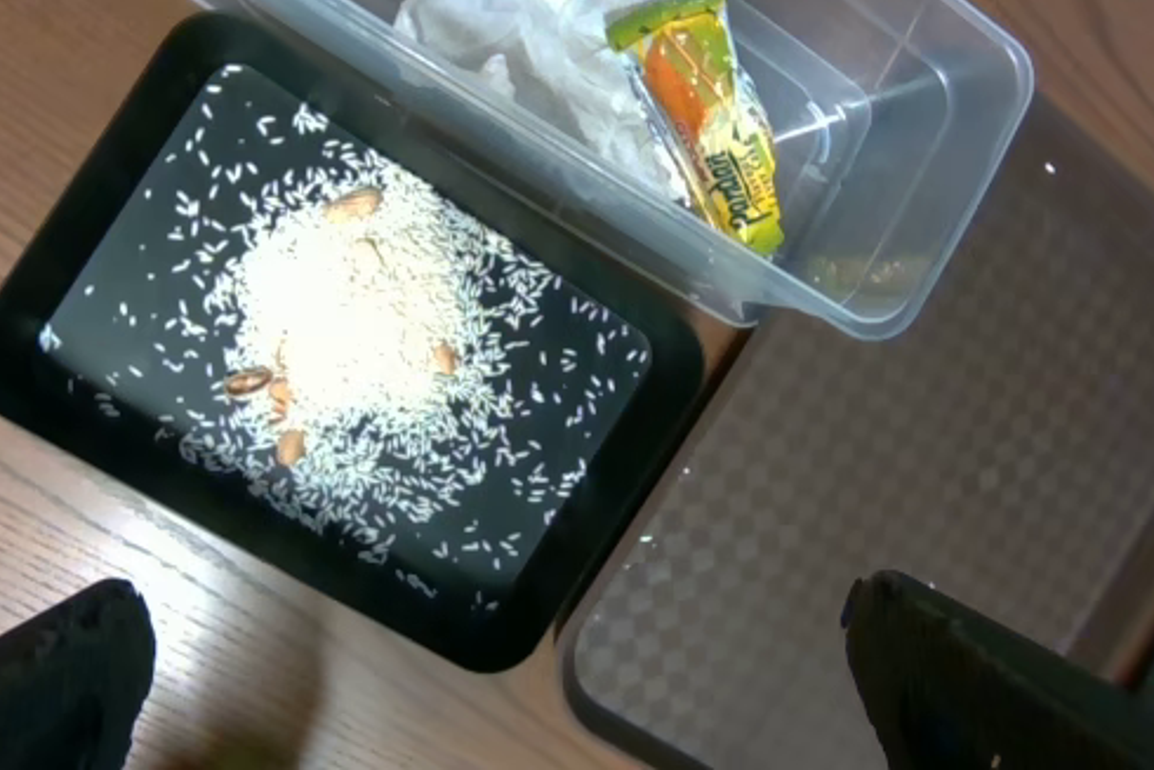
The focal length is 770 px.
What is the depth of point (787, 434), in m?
0.403
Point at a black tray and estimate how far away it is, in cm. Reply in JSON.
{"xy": [483, 629], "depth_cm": 37.4}
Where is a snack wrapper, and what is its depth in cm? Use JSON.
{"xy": [672, 41], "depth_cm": 32.9}
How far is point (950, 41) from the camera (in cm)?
30.7
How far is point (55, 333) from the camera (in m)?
0.335
